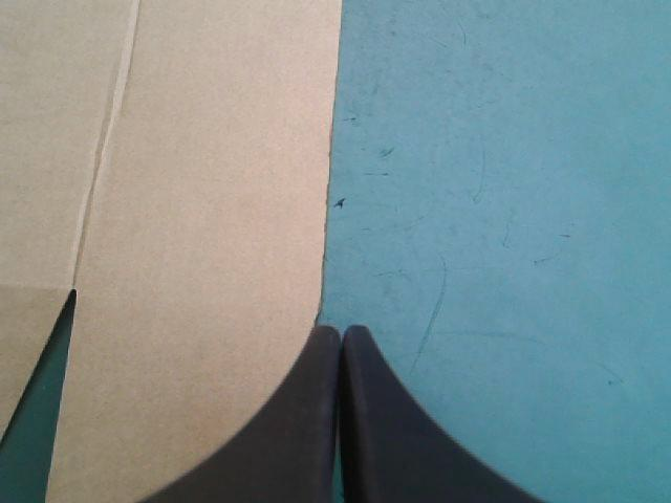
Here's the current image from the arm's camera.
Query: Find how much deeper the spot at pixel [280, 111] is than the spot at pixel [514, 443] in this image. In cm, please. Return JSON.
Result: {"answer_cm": 3.5}
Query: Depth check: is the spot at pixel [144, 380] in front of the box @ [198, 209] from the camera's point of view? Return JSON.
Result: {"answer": true}
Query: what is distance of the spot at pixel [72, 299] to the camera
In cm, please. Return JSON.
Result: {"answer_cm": 20.7}
